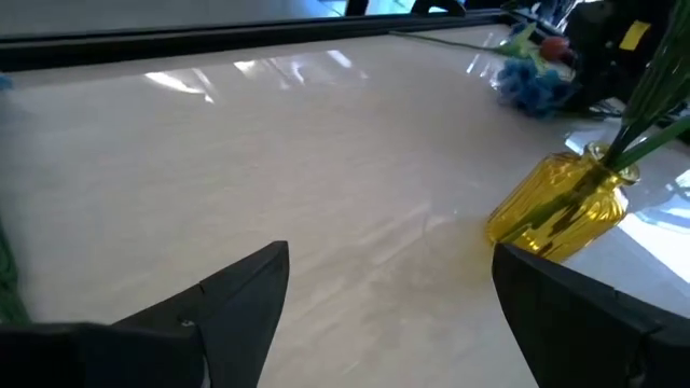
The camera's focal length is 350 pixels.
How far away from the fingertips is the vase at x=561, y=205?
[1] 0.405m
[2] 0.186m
[2] 0.186m
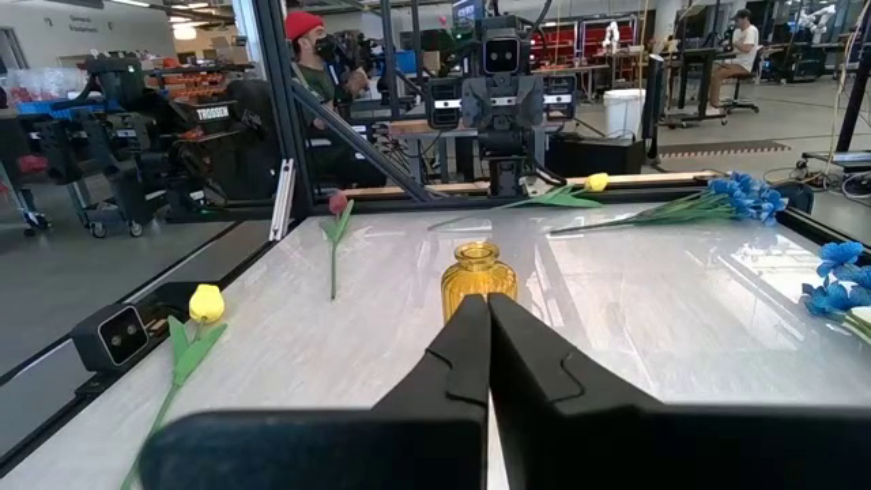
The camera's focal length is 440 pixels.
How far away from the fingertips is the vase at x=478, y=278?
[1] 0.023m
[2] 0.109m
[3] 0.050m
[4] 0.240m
[4] 0.240m
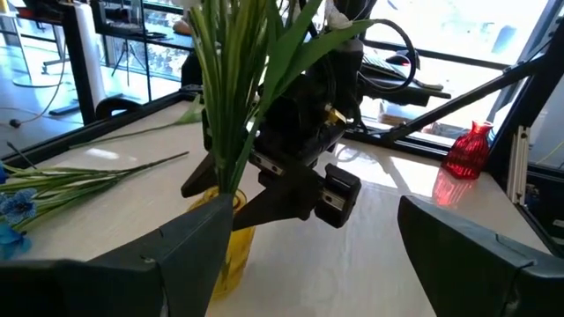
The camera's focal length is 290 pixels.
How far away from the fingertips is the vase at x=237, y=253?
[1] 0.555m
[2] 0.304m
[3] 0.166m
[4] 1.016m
[3] 0.166m
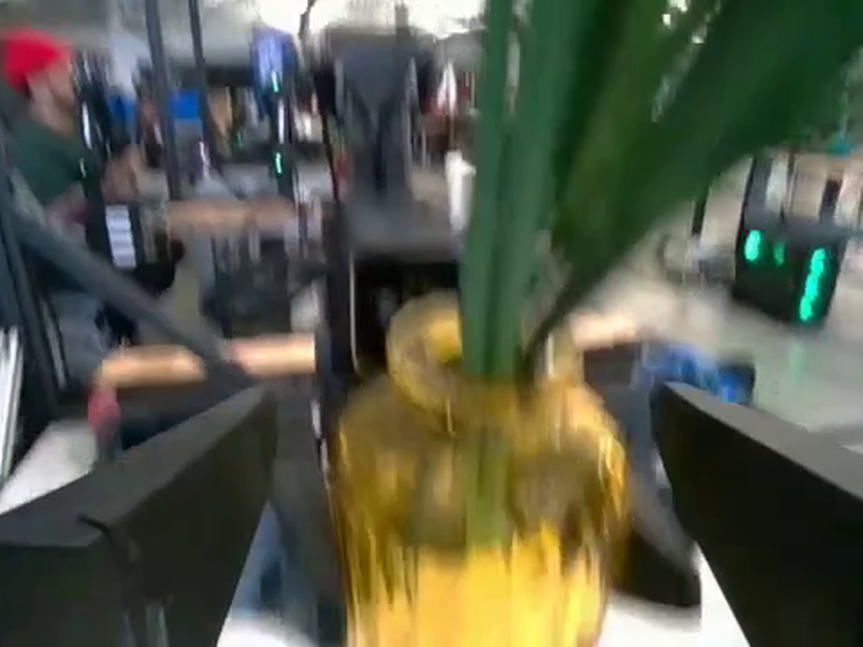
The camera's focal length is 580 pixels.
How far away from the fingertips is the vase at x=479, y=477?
0.011m
